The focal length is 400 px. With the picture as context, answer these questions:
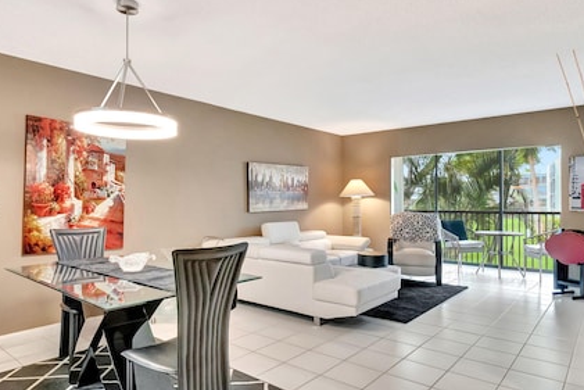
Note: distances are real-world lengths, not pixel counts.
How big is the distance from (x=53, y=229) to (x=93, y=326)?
3.59ft

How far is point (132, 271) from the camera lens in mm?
2643

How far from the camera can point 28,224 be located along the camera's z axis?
3479 millimetres

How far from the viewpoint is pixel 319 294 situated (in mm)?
3771

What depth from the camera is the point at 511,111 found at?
19.1 feet

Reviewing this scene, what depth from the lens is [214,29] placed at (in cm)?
298

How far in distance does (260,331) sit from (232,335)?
0.87ft

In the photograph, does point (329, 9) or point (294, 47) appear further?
point (294, 47)

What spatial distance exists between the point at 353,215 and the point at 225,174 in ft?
9.30

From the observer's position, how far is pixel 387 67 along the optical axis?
388 centimetres

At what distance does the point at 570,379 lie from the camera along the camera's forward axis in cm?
271

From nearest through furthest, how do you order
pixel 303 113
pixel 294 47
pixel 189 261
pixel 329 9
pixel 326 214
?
pixel 189 261 < pixel 329 9 < pixel 294 47 < pixel 303 113 < pixel 326 214

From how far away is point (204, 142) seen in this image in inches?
202

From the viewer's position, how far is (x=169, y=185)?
4665mm

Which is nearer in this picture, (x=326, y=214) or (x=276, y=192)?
(x=276, y=192)

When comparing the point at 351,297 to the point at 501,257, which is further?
the point at 501,257

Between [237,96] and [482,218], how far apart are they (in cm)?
489

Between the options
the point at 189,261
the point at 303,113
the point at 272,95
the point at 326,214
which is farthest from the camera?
the point at 326,214

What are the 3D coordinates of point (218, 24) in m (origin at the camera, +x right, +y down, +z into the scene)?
(-0.54, -1.23, 2.89)

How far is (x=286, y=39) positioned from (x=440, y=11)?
3.72 feet

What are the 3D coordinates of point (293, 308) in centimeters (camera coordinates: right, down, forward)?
(1, 114, 399)

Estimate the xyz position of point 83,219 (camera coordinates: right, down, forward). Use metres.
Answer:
(-2.04, 0.25, 3.84)

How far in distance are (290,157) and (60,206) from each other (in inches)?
144
